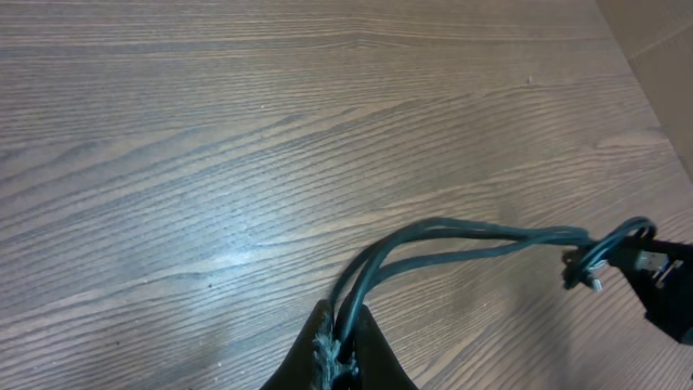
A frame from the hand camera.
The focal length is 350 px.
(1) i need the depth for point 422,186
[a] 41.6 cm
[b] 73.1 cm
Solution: a
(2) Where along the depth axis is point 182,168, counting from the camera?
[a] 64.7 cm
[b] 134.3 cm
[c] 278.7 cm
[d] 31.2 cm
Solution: d
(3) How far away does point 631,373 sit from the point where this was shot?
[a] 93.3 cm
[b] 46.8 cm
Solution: b
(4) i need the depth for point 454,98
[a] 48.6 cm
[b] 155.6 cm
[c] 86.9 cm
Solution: a
